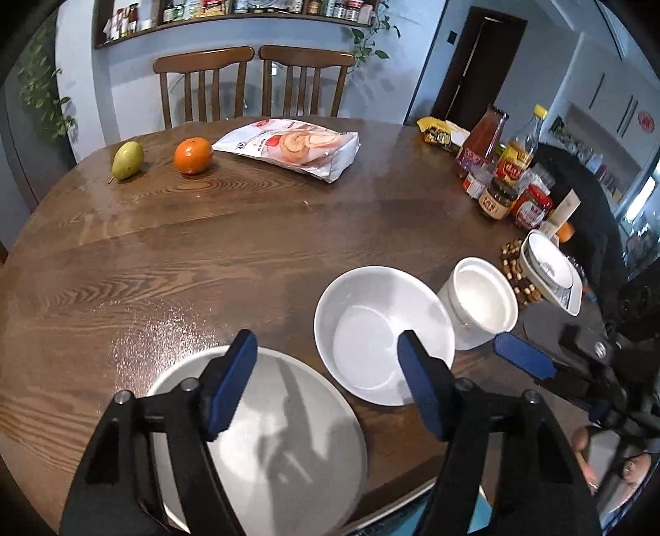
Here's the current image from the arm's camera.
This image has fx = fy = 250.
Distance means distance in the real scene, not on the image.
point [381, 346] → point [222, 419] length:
177 mm
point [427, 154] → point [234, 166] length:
424 mm
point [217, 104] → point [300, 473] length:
1249 mm
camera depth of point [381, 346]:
223 mm
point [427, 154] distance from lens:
517 mm
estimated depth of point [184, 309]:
209 mm
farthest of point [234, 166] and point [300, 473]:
point [234, 166]
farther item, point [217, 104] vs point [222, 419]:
point [217, 104]
